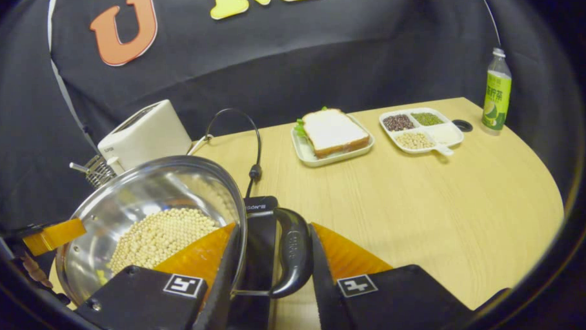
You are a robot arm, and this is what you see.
- For this image, determine the depth of the point at (359, 283).
- It's about 6.9 cm away.
- How far from the camera would you say the point at (139, 115) is?
- Maybe 37.3 cm.
- Range to the point at (345, 88)?
- About 57.7 cm.
- For this image, determine the depth of the point at (173, 53).
- The camera is 46.6 cm from the point at (173, 53).
- From where the camera is, is the point at (307, 93) the more distant one compared to the point at (328, 188)?
- yes
- What's the spatial distance between the point at (139, 115) and the point at (359, 283)?
- About 52.1 cm.
